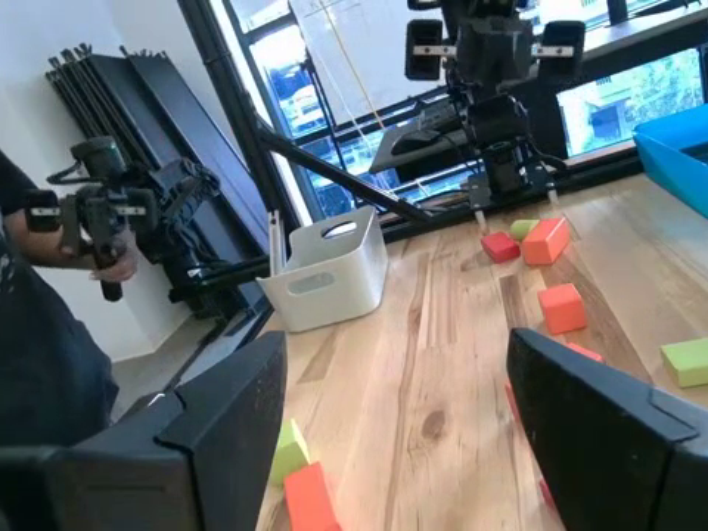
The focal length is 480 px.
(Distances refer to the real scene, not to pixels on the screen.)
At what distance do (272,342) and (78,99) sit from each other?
2.83m

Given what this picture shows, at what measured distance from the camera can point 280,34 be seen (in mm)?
3329

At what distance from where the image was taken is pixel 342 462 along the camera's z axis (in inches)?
14.09

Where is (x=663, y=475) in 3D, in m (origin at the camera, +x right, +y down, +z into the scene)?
(0.039, 0.027, 0.059)

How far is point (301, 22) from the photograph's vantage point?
10.413 feet

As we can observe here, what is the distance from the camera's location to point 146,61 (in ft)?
9.33

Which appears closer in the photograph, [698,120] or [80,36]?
[698,120]

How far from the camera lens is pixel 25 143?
2206mm

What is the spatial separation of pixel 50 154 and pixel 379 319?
2.31 m

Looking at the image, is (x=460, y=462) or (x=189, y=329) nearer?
(x=460, y=462)

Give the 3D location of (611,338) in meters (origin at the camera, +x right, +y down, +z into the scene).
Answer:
(0.205, 0.058, 0.377)

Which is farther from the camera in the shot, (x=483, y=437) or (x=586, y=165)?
(x=586, y=165)

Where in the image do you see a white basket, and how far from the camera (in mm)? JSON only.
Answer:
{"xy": [326, 270], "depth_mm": 544}

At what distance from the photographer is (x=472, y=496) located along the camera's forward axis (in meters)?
0.29

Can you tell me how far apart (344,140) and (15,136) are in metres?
2.00

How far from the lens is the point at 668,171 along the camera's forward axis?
55.4 centimetres

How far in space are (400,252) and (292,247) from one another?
0.16 meters

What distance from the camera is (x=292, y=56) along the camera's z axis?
336.9 centimetres
